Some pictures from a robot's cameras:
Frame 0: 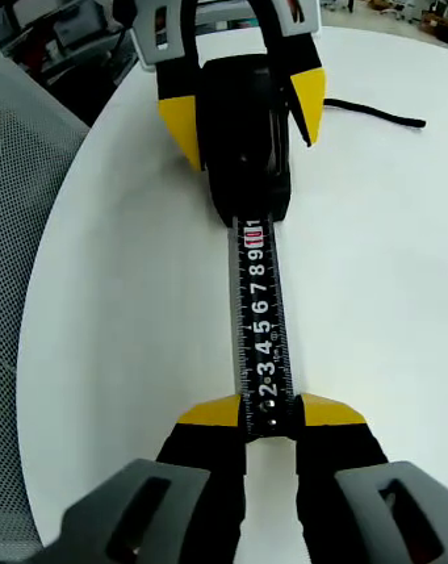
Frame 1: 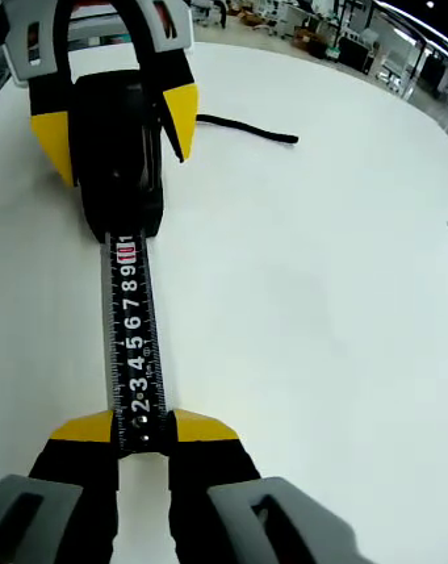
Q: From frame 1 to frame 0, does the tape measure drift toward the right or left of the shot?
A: Right.
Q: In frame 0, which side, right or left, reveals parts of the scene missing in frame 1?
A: Left.
